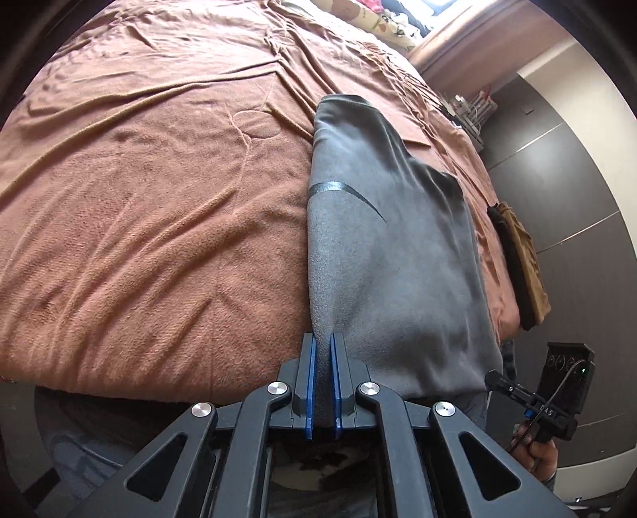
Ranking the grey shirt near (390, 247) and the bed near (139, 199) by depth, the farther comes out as the grey shirt.
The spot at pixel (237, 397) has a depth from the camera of 12.8 centimetres.
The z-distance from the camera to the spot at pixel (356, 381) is 8.5 centimetres.
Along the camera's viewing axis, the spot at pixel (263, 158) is 20.3 centimetres out.
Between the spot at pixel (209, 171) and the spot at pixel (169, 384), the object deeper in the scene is the spot at pixel (209, 171).
